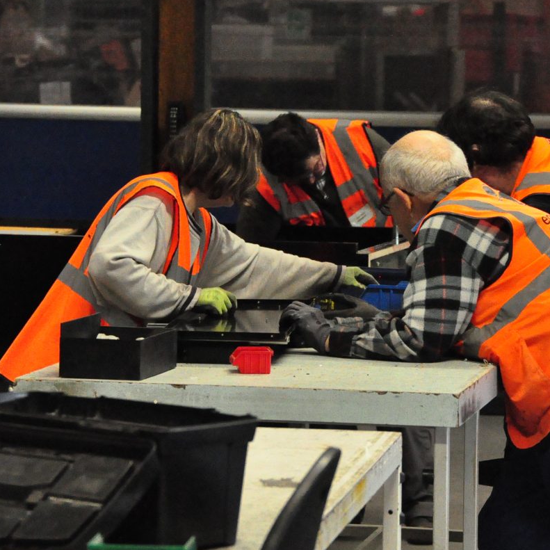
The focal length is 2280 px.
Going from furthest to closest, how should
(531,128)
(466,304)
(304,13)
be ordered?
(304,13), (531,128), (466,304)

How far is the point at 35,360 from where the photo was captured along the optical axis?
596cm

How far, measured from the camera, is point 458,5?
43.4ft

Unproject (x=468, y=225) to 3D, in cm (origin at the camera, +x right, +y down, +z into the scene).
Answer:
(42, -11, 490)

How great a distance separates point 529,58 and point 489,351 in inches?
330

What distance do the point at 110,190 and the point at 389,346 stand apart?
8.33m

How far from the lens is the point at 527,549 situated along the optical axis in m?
5.29

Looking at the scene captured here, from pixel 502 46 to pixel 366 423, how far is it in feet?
29.4

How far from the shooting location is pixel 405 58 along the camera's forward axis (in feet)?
44.0

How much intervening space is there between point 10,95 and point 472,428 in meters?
8.47

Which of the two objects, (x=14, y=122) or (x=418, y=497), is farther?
(x=14, y=122)

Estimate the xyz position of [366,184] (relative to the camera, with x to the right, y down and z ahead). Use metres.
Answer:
(0.39, -0.38, 9.64)

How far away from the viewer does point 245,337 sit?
16.6 feet

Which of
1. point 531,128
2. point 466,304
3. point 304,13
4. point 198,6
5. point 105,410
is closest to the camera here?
point 105,410

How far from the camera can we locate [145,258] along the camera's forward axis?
558 cm

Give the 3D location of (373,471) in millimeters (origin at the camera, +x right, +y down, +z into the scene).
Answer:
(151, 301, 3479)

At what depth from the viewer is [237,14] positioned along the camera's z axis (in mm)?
13512

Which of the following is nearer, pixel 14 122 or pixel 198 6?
pixel 198 6

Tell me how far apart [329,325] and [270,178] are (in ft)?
13.4

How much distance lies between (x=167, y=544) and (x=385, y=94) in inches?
434

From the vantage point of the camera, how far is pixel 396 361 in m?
5.14

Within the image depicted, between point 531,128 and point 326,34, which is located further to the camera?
point 326,34

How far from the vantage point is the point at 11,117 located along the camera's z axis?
13.5 m
